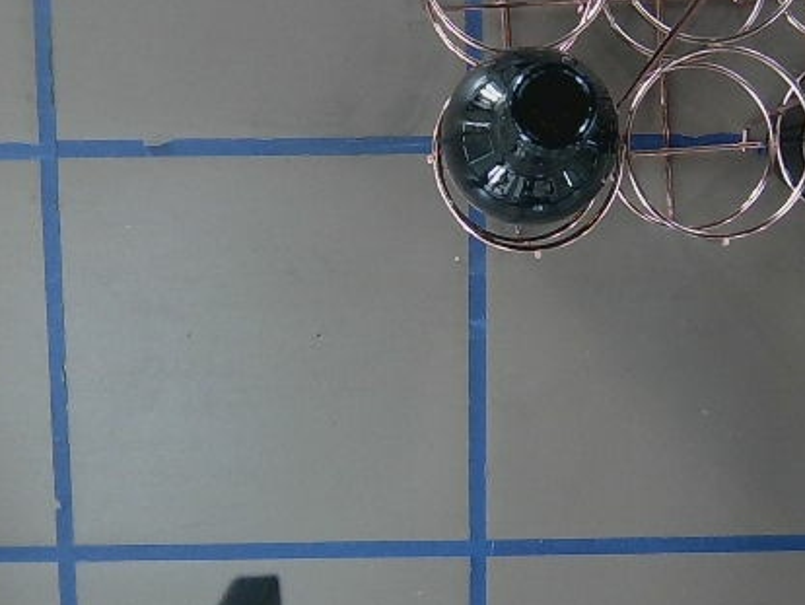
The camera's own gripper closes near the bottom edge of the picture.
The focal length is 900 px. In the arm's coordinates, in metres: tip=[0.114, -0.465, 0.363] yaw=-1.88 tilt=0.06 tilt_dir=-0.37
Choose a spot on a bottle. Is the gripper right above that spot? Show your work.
Bottle: pixel (529, 121)
Going straight down, the gripper lands at: (505, 334)
Offset right in the picture ≈ 0.002 m
Offset up in the picture ≈ 0.094 m
Picture right, in the arm's axes = (cos(yaw), sin(yaw)) = (cos(-1.88), sin(-1.88)) = (-0.304, -0.953)
Picture up, in the arm's axes = (-sin(yaw), cos(yaw)) = (0.953, -0.304)
Move = offset right × picture right + offset up × picture up = 0.002 × (-0.304, -0.953) + 0.094 × (0.953, -0.304) = (0.089, -0.030) m
Goal = tip + move = (0.114, -0.465) + (0.089, -0.030) = (0.203, -0.495) m
Length of the move = √(0.089² + (-0.030)²) = 0.094 m
Lined up (within 0.02 m)? 0.094 ≥ 0.02, so no
